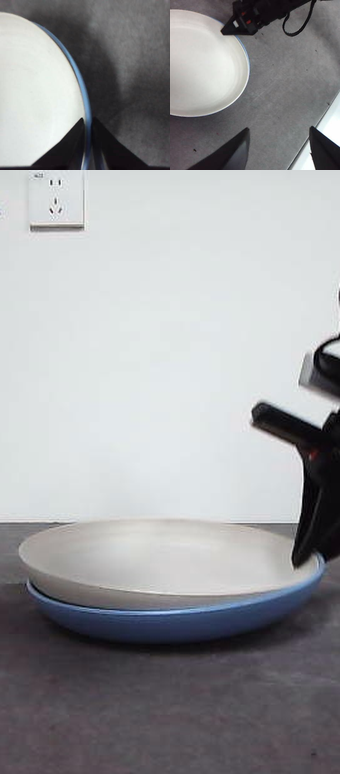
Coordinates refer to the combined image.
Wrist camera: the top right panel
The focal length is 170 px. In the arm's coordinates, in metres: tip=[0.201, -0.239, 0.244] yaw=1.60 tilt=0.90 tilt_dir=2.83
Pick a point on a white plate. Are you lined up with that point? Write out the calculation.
White plate: at (194, 68)
Where the gripper would land if lowered straight down: (234, 160)
Error right in the image ~ -0.092 m
Error up in the image ~ 0.148 m
Image right, in the arm's axes = (cos(yaw), sin(yaw)) = (cos(1.60), sin(1.60)) = (-0.029, 1.000)
Image up, in the arm's axes = (-sin(yaw), cos(yaw)) = (-1.000, -0.029)
Move = error right * image right + error up * image up = -0.092 * (-0.029, 1.000) + 0.148 * (-1.000, -0.029) = (-0.145, -0.096) m
Target = tip + move = (0.201, -0.239) + (-0.145, -0.096) = (0.056, -0.335) m
Length of the move = sqrt((-0.145)**2 + (-0.096)**2) = 0.174 m
Lined up (within 0.02 m)? 0.174 >= 0.02, so no
